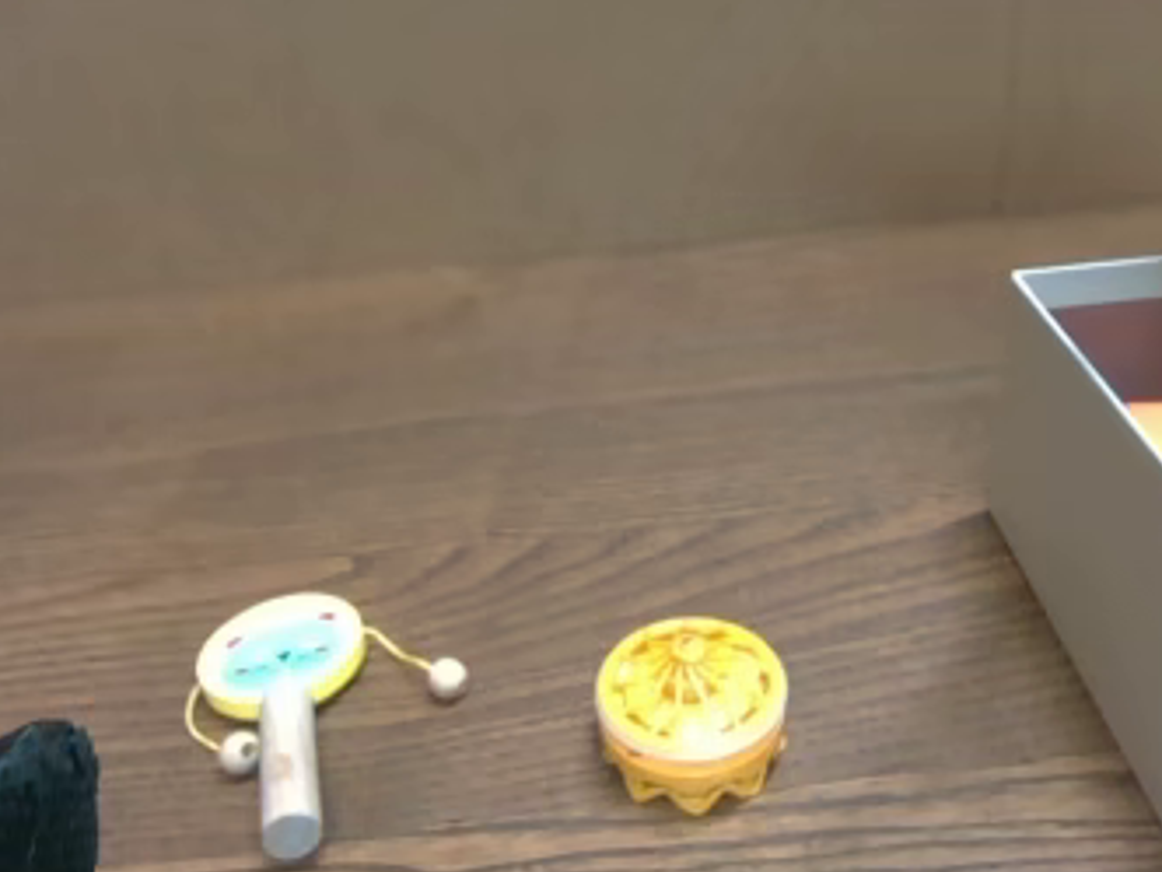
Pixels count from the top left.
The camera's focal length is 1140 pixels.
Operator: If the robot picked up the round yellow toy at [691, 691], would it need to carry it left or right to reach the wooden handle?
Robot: left
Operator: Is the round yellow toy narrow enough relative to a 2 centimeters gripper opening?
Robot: no
